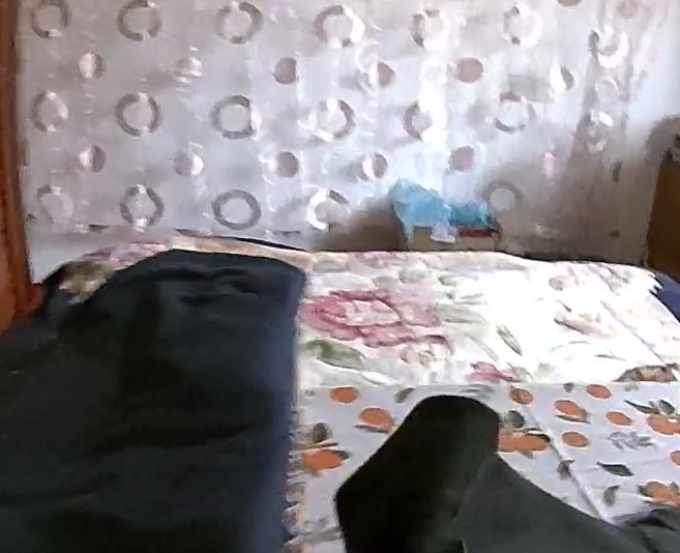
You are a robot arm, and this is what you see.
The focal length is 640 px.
is the surface at x=616, y=21 closer than 130 centimetres to the camera
No
Work out how far the surface at x=93, y=356 is from the camera's viewpoint. Round it. Don't use digits.
Thirty-four centimetres
What's the distance to the surface at x=371, y=226 from the camera position? Round it. Don't use digits.
Two hundred seventeen centimetres
